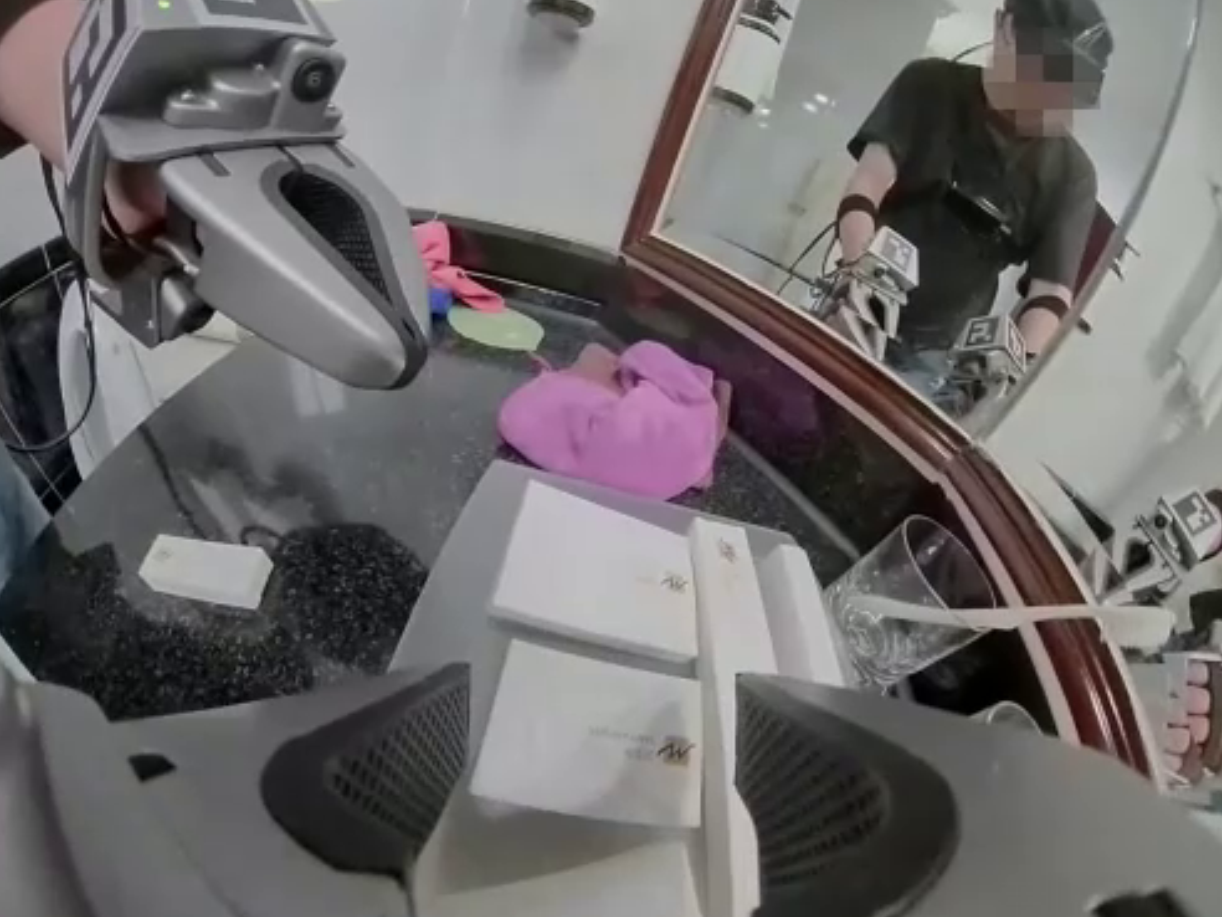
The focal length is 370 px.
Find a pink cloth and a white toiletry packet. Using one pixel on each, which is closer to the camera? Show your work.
Pink cloth: pixel (637, 421), depth ≈ 25.6 cm
White toiletry packet: pixel (582, 736), depth ≈ 10.6 cm
Comparison: 10.6 < 25.6
Answer: white toiletry packet
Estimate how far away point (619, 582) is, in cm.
14.8
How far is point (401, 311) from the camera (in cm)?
11.0
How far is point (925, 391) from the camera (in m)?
0.218
